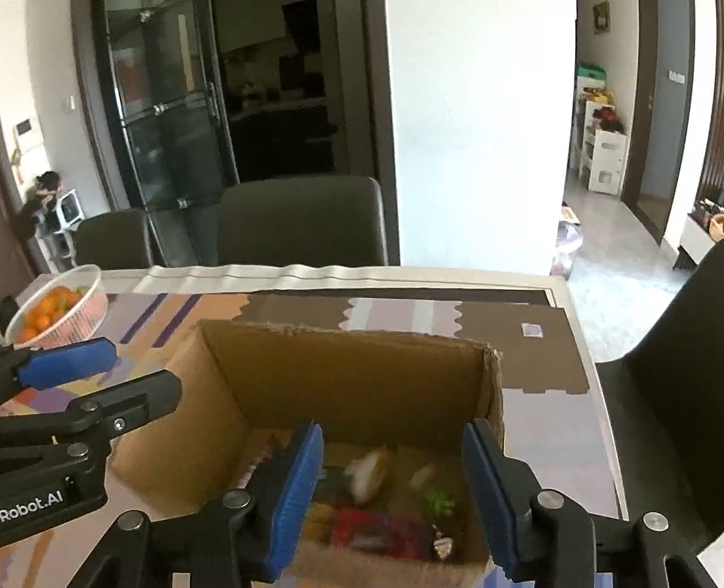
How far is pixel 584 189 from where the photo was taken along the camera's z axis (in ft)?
9.54

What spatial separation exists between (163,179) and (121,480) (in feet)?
6.17

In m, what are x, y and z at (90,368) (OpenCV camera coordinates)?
(-0.144, 0.035, 0.156)

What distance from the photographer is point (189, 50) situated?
48.60 inches

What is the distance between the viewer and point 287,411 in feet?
1.08

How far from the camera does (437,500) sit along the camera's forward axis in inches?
10.69

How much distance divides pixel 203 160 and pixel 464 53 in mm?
1209

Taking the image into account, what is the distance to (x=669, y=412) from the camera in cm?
47.5

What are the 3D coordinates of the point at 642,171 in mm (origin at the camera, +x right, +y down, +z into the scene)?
(2432, -1164, 2489)

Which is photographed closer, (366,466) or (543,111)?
(366,466)

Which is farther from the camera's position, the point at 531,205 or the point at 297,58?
the point at 297,58

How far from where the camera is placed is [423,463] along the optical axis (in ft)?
1.00

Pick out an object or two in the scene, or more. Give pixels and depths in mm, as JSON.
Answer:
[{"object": "green candy", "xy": [442, 504], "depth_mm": 267}, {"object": "red packet", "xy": [381, 529], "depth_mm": 254}, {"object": "open cardboard box", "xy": [351, 377], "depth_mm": 275}]

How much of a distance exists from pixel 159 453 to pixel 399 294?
0.40 m

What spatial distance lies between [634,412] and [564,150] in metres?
0.90

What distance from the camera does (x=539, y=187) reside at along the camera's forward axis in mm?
1166

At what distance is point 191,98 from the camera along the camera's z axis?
137.9cm

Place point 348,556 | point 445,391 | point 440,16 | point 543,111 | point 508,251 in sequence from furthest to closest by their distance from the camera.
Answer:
point 508,251
point 543,111
point 440,16
point 445,391
point 348,556
